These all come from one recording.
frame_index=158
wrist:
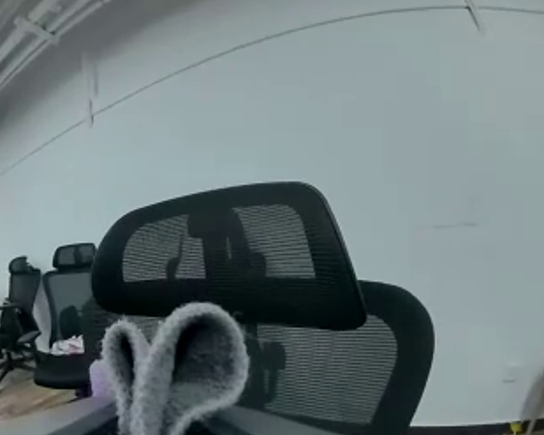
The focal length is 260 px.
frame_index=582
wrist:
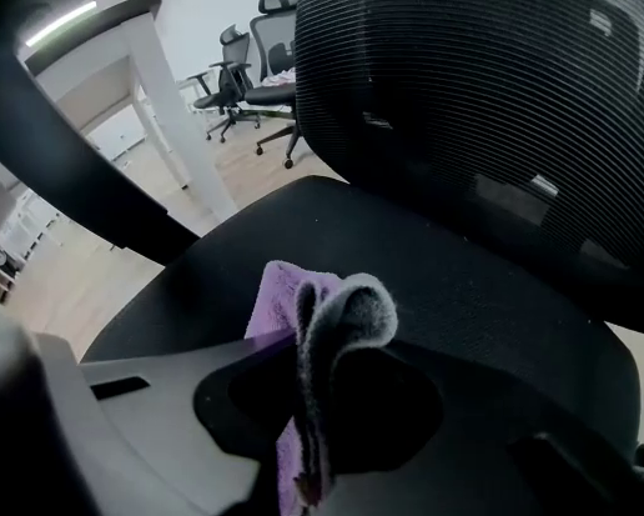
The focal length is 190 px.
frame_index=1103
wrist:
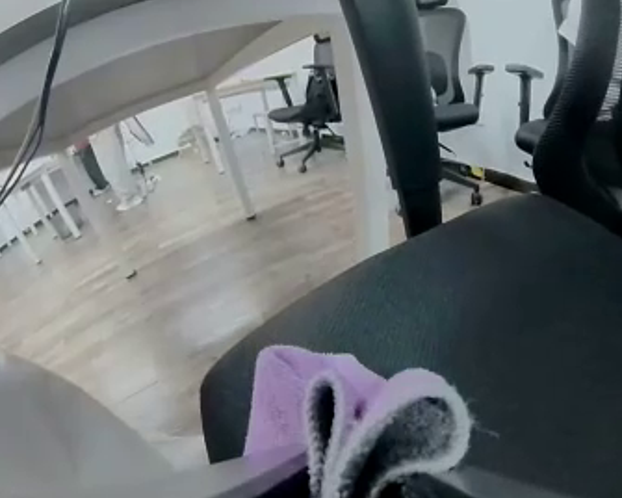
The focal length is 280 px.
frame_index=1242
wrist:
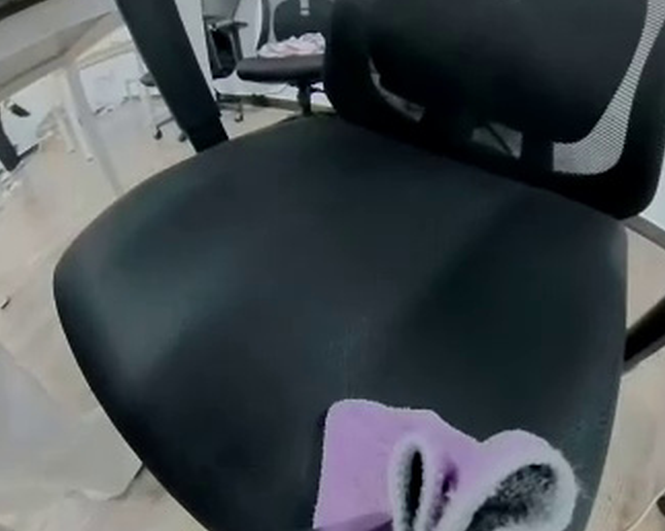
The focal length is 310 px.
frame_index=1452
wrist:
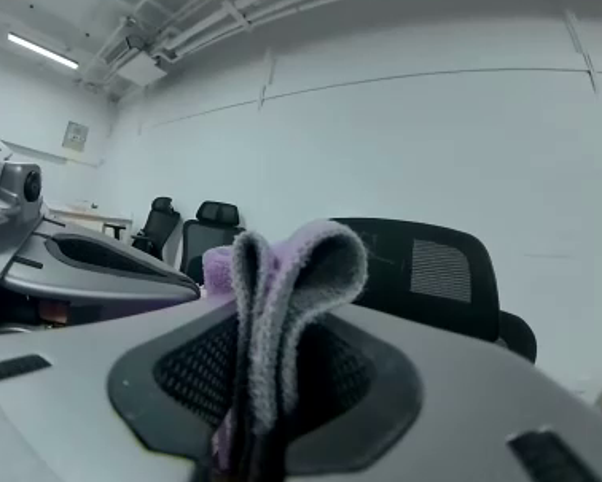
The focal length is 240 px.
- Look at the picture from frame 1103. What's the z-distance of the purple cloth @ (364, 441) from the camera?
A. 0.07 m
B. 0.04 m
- A
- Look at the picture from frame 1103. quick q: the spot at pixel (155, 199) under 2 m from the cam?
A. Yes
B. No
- B
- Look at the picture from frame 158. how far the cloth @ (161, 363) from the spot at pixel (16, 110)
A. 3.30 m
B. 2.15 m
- A
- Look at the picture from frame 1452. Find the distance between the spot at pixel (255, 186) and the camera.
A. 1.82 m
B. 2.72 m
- A
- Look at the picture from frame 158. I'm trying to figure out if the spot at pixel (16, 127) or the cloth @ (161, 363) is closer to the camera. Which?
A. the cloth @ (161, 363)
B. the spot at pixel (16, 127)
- A
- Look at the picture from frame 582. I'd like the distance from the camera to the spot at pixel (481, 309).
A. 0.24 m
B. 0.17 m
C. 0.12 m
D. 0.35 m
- C
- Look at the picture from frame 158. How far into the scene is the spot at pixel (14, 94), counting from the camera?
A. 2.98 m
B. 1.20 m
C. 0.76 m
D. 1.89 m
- D
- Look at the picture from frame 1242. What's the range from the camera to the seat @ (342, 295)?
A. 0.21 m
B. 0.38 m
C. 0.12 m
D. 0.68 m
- A
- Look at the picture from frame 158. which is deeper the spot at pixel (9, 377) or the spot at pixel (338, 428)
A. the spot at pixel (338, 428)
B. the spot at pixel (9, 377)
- B
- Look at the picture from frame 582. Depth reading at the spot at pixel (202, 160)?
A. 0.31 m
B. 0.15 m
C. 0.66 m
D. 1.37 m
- A
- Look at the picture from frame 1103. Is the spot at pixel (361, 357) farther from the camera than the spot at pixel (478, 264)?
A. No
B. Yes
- A
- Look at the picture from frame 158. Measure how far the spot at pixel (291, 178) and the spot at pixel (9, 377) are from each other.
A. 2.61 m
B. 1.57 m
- A
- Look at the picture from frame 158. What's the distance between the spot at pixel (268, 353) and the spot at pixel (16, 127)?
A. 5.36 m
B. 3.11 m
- B
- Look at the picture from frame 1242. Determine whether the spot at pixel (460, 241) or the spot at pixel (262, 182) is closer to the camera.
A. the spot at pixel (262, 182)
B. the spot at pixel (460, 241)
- B
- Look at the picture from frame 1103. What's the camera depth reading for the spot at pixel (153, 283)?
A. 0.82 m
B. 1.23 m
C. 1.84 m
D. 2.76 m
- B
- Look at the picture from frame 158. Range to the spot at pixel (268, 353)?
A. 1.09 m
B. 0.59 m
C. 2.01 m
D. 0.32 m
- D
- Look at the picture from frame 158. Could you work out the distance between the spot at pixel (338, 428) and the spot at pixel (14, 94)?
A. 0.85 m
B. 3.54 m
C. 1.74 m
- B
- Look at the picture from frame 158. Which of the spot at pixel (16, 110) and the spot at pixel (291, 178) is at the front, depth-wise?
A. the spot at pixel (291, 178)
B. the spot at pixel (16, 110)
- A
